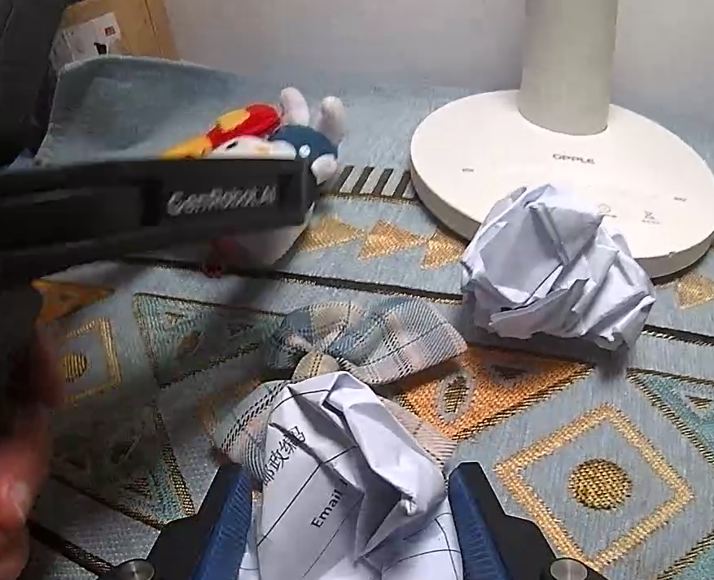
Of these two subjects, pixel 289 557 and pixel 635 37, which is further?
pixel 635 37

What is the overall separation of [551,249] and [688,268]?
10.0cm

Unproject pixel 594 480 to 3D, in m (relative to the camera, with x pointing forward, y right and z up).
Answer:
(0.126, 0.069, -0.053)

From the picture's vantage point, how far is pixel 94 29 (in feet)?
0.873

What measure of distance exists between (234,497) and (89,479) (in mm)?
80

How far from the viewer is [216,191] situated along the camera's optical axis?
0.349 feet

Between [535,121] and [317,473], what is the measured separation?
0.218 metres

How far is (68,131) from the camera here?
30.7cm

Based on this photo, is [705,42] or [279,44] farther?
[279,44]

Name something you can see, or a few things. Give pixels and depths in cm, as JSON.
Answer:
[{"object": "plaid cloth bow", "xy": [372, 340], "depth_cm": 15.5}, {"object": "printed crumpled paper", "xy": [356, 519], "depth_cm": 10.1}]

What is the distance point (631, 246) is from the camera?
0.171 metres

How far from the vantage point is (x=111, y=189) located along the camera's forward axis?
8.5 cm

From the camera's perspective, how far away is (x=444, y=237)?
0.208m

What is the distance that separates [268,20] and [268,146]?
166 millimetres

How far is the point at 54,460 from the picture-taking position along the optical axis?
0.491 feet

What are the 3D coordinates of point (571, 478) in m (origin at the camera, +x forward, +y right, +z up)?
(0.128, 0.062, -0.053)

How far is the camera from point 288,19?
0.309 m

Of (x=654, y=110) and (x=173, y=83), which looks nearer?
(x=654, y=110)
